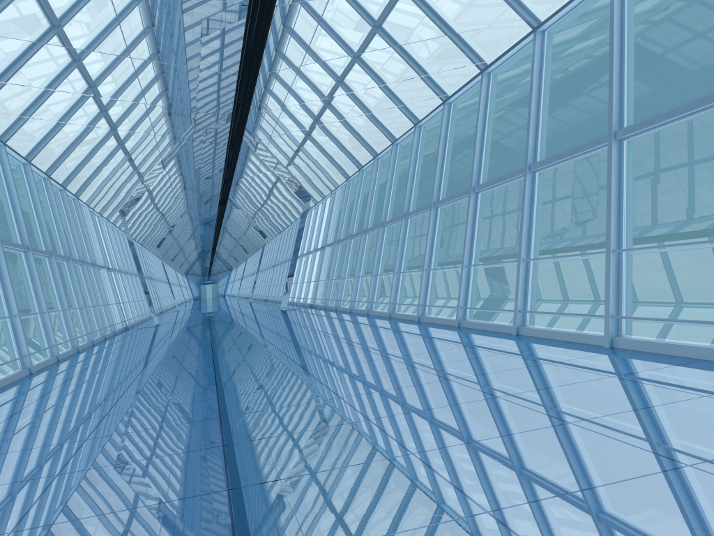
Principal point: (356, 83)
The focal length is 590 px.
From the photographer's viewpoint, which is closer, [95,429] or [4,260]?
[95,429]

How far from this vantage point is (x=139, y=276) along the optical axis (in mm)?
22188

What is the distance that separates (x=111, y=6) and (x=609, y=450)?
5.48 m

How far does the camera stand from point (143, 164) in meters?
13.6

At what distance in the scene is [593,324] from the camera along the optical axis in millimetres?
36810

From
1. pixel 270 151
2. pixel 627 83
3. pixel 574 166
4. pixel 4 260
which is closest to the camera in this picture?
pixel 4 260

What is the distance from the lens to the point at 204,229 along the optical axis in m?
26.7

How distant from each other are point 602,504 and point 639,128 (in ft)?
15.9

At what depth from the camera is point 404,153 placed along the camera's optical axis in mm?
35084

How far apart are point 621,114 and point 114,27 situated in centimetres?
593

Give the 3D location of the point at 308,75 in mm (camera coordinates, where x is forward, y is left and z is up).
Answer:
(8291, 681, 114)

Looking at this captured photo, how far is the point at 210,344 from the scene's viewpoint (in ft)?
38.2

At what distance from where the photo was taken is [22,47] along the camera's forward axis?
7.28 m

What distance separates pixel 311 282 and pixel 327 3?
1937 cm

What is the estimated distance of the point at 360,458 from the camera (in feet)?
11.0

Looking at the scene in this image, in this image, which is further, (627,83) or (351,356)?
(627,83)

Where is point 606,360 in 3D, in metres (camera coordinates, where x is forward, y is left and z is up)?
(5.42, -2.30, -2.54)

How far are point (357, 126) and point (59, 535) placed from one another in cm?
1043

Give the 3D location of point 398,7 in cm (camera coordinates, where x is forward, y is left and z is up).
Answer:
(681, -48, 88)

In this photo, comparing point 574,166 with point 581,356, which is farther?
point 574,166

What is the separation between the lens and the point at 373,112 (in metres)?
12.1

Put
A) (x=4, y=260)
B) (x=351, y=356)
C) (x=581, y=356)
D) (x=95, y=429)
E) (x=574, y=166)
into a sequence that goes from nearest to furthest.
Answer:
(x=95, y=429), (x=581, y=356), (x=351, y=356), (x=4, y=260), (x=574, y=166)

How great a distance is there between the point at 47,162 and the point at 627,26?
4672 cm
